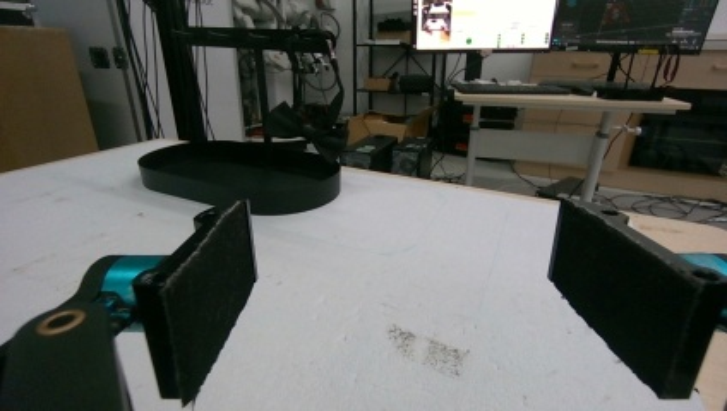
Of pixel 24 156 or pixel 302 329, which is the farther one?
pixel 24 156

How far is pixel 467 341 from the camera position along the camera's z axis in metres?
0.236

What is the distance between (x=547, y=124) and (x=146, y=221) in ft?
7.932

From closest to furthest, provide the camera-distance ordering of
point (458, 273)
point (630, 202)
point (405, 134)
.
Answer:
point (458, 273)
point (630, 202)
point (405, 134)

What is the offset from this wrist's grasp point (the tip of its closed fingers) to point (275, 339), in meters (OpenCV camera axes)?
(-0.065, 0.079, 0.124)

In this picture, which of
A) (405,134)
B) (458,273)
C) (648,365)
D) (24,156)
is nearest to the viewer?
(648,365)

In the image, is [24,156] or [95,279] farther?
[24,156]

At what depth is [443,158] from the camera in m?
2.896

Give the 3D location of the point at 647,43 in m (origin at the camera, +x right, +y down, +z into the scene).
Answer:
(1.155, -0.657, 1.504)

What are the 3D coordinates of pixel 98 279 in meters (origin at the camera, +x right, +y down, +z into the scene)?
(-0.051, 0.014, 0.071)

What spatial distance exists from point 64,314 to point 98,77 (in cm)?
256.6

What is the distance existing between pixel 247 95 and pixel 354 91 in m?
0.906

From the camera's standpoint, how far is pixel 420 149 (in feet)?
6.220

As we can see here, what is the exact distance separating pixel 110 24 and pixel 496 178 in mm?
2400

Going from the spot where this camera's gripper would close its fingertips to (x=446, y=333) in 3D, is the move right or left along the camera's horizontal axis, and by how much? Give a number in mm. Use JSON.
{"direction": "right", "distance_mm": 46}

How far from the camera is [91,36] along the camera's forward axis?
1.974 meters

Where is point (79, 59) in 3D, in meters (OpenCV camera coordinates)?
(-1.584, -0.815, 2.064)

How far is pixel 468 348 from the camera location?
23.1cm

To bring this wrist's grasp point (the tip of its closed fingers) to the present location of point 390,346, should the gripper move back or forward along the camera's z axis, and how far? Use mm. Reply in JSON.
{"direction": "forward", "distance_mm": 120}

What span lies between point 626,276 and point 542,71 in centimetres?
258.4

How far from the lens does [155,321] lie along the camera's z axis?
0.061 metres

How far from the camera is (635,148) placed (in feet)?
7.411

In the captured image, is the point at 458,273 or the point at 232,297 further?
the point at 458,273

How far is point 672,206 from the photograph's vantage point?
2.115m

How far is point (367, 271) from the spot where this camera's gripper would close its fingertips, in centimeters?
20.3

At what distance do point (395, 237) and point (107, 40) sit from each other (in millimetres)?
2283

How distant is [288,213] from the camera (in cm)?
41.5
